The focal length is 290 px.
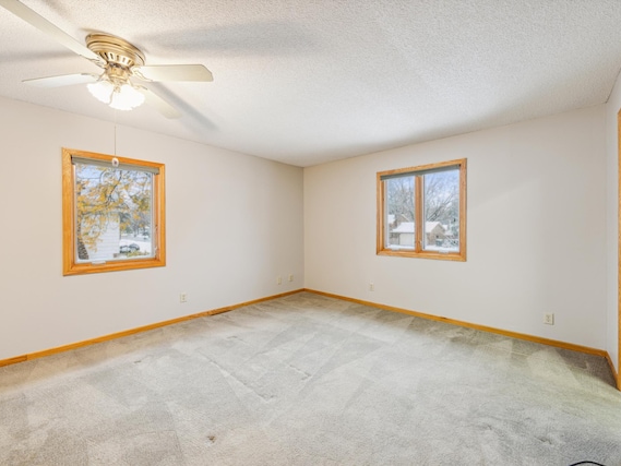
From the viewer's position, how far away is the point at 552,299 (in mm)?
2816

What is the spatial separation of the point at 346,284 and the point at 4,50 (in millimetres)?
4321

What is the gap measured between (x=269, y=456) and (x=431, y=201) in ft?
10.9

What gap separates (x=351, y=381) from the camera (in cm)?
228

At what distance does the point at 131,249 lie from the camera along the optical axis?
3.52 metres

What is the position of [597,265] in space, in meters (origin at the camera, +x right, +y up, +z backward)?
(2.69, -0.31, -2.59)

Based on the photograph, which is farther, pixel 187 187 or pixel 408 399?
pixel 187 187

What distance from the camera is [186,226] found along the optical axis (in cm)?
385

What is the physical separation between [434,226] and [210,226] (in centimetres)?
308

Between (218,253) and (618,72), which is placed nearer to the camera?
(618,72)

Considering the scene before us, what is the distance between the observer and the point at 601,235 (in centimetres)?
256

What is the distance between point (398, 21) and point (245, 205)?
11.1 ft

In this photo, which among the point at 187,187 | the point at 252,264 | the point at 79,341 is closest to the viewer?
the point at 79,341

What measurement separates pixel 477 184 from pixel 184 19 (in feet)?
10.5

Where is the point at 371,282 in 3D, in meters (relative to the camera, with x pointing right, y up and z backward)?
(0.95, -0.76, -4.41)

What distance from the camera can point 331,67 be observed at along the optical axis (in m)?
2.03

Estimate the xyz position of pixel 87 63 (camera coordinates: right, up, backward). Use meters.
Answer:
(-1.57, 1.20, -2.11)

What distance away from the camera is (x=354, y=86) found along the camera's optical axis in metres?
2.30

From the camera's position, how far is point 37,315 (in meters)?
2.83

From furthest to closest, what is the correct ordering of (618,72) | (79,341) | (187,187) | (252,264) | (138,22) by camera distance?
(252,264)
(187,187)
(79,341)
(618,72)
(138,22)

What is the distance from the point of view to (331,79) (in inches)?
86.2

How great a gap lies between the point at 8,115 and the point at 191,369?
279 cm
